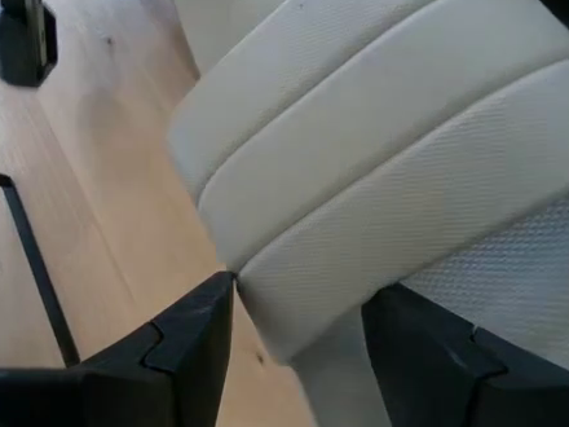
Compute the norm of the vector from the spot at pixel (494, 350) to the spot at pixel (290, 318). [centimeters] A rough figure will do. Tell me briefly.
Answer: Roughly 5 cm in a straight line.
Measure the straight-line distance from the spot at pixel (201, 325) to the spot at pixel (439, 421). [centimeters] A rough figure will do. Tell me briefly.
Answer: The distance is about 4 cm.
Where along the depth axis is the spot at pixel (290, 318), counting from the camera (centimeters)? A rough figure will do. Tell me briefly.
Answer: Estimated at 10 cm.
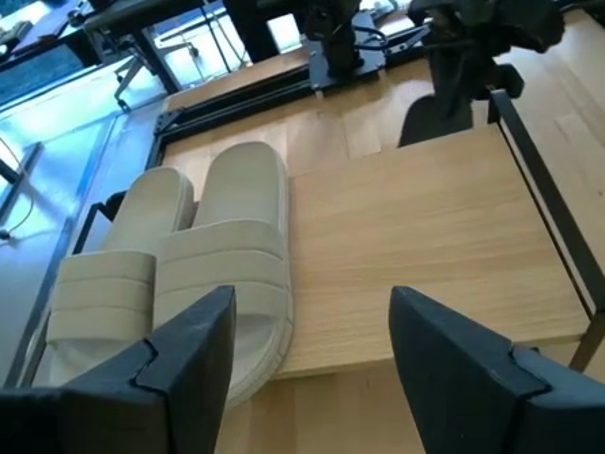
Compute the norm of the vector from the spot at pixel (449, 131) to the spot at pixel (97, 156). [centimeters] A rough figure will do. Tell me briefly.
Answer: Roughly 263 cm in a straight line.
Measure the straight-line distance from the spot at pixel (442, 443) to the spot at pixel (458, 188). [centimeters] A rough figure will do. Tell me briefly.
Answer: The distance is about 30 cm.
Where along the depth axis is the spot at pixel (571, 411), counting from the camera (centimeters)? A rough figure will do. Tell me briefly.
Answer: Estimated at 5 cm.
